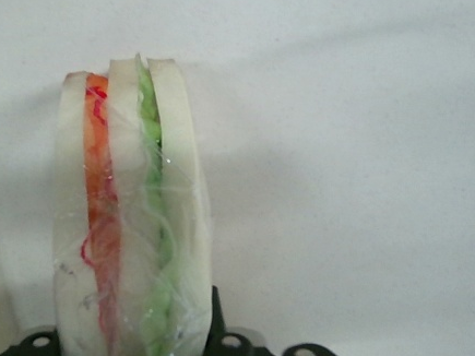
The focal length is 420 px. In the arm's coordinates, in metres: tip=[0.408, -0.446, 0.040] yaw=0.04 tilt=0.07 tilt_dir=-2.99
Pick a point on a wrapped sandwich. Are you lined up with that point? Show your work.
Wrapped sandwich: at (131, 252)
Going straight down, the gripper lands at: (149, 306)
Offset right in the picture: about 0.003 m
Offset up in the picture: about 0.039 m
Picture right, in the arm's axes = (cos(yaw), sin(yaw)) = (cos(0.04), sin(0.04)) = (0.999, 0.040)
Picture up, in the arm's axes = (-sin(yaw), cos(yaw)) = (-0.040, 0.999)
Move = offset right * picture right + offset up * picture up = 0.003 * (0.999, 0.040) + 0.039 * (-0.040, 0.999) = (0.001, 0.039) m
Goal = tip + move = (0.408, -0.446) + (0.001, 0.039) = (0.409, -0.407) m
Length of the move = sqrt(0.001^2 + 0.039^2) = 0.039 m
Lined up (within 0.02 m)? 0.039 >= 0.02, so no
